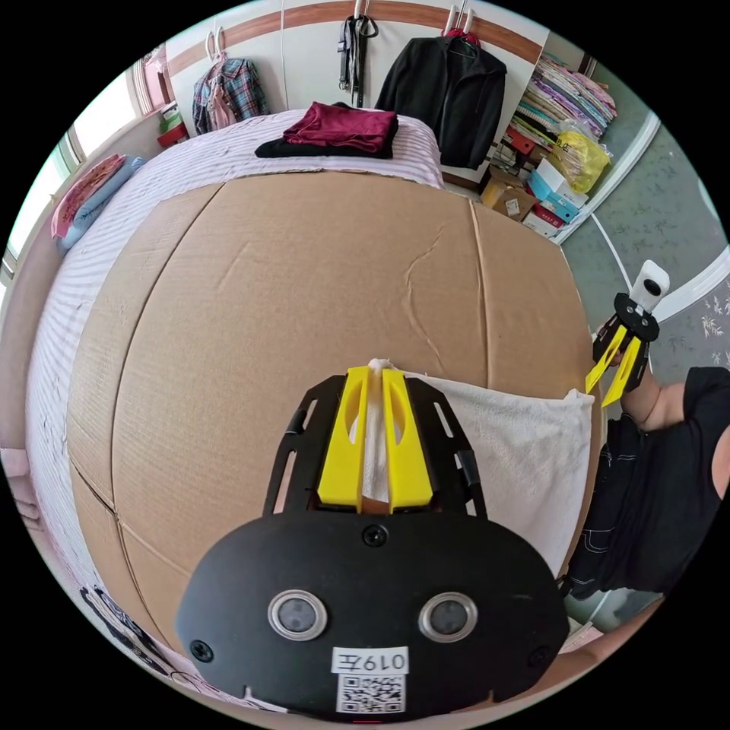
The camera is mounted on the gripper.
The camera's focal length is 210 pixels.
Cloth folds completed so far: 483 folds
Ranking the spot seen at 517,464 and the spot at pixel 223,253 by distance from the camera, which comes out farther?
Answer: The spot at pixel 223,253
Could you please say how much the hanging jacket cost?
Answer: Sorry, I can't tell its price from the photo
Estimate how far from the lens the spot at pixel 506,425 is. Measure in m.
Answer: 0.245 m
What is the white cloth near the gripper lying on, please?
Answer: A large sheet of cardboard
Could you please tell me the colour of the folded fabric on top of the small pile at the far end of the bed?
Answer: Dark red, or maroon
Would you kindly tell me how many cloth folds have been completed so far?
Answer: So far, 483 folds have been completed.
